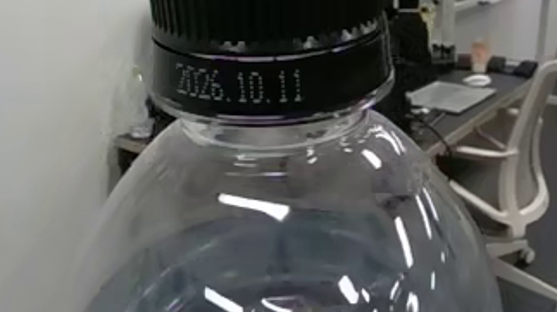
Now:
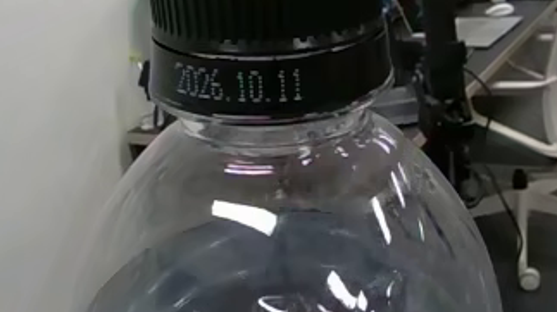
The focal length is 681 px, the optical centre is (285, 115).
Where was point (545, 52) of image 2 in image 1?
[511, 126]
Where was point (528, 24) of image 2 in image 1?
[499, 98]
